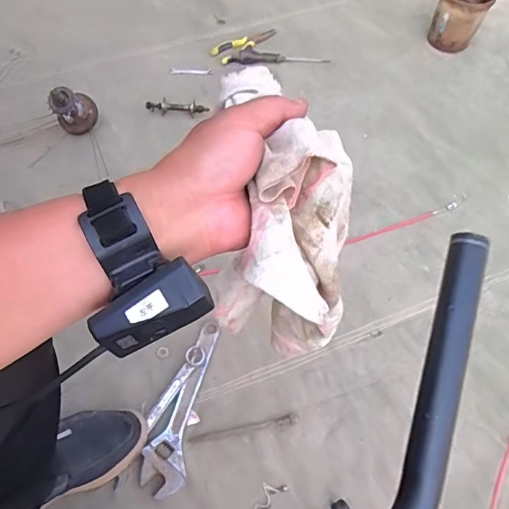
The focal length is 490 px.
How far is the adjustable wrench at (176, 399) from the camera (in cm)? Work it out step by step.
Edge pixels: (203, 325), (163, 499)
True size across the view ~ 28.2 cm
Apparent size = sqrt((203 - 163)**2 + (499 - 325)**2) = 179 px
Distance = focal length * true size / apparent size = 490 * 28.2 / 179 = 77.2 cm
